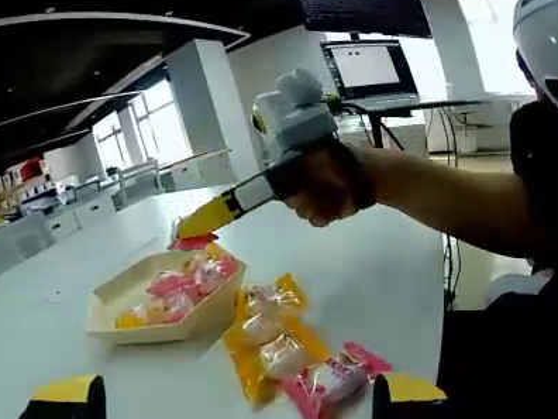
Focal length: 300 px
[INFO] more distant of point column 175, row 62 / point column 103, row 257: Point column 175, row 62.
[INFO] point-to-point distance point column 175, row 62–the laptop at column 372, row 71: 4.167 metres.
[INFO] closest to lens, point column 345, row 201 or the laptop at column 372, row 71: Point column 345, row 201.
[INFO] point column 395, row 52 depth value: 0.943 metres.
[INFO] viewer distance to point column 19, row 291: 0.494 metres.
